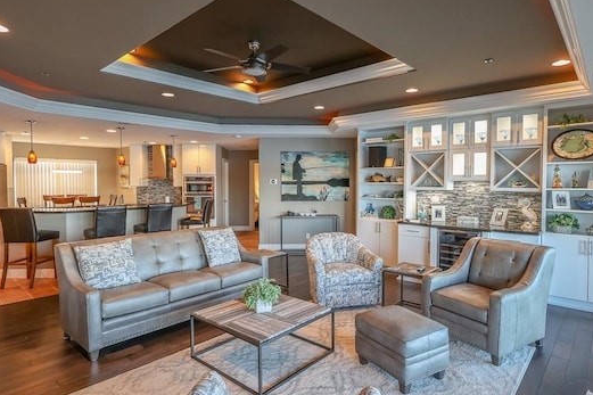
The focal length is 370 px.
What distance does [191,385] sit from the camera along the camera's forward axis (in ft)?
9.35

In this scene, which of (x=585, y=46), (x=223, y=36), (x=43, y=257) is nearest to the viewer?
(x=585, y=46)

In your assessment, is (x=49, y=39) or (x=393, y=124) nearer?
(x=49, y=39)

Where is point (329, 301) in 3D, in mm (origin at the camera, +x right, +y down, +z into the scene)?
(386, 1192, 4289)

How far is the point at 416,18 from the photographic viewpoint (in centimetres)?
272

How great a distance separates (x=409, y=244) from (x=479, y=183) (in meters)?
1.34

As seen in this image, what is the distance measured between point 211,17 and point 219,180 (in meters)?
6.44

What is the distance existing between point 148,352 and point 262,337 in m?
1.37

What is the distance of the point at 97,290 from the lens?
3.30 metres

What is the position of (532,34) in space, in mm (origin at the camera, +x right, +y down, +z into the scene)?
(1945, -1344, 2978)

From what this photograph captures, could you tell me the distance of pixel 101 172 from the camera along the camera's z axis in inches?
427

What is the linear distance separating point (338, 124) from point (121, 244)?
4.09m

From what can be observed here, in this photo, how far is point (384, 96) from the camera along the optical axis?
5190 millimetres

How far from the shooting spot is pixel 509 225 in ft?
16.4

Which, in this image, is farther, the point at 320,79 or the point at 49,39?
the point at 320,79

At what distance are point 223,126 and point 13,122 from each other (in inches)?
133

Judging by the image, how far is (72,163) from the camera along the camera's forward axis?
1033 cm

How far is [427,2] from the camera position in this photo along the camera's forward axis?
248 cm

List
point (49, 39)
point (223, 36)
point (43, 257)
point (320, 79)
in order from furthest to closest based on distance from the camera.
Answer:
point (43, 257), point (320, 79), point (223, 36), point (49, 39)

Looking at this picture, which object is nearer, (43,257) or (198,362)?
(198,362)

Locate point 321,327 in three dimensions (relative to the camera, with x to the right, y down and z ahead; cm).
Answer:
(26, 134, 385)

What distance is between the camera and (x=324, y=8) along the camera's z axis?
258cm

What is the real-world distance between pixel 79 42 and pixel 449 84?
4.02 meters
